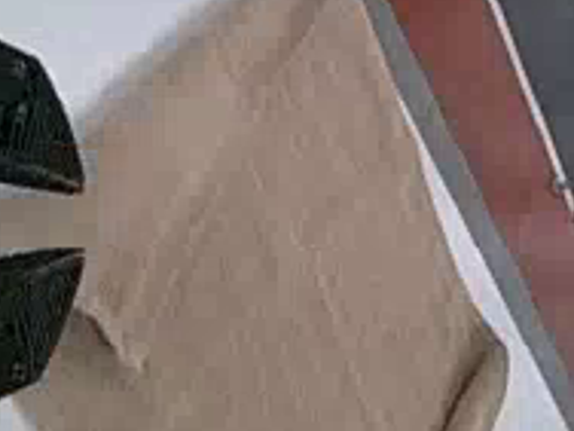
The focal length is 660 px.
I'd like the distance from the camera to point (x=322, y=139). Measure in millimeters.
419 millimeters
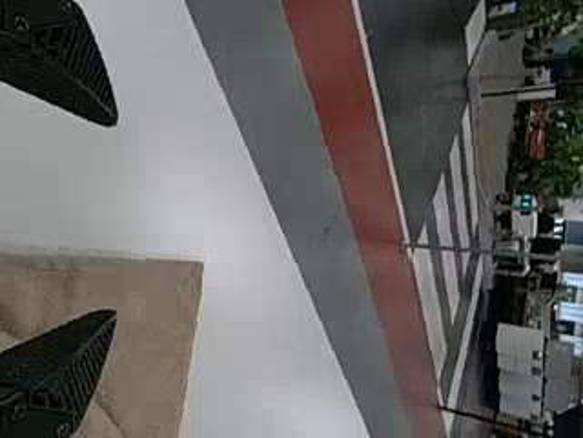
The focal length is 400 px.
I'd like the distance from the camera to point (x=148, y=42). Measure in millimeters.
374 millimeters
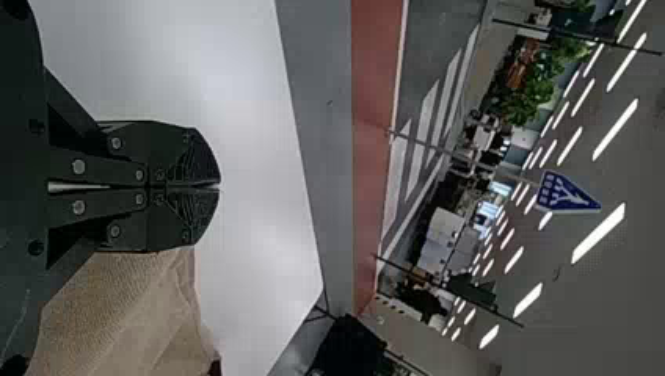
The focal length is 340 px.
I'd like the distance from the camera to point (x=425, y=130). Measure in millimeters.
5350 millimeters
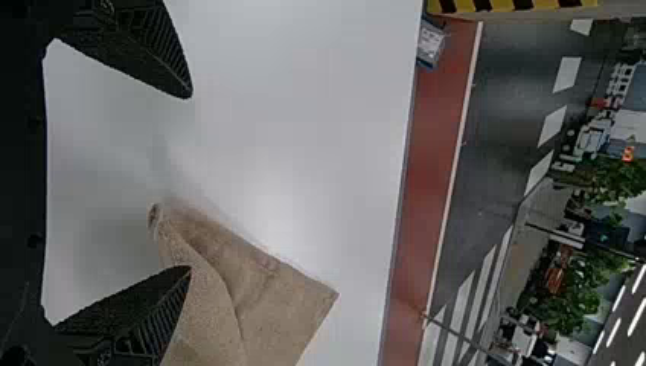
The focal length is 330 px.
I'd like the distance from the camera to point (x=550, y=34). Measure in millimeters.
4326 millimeters
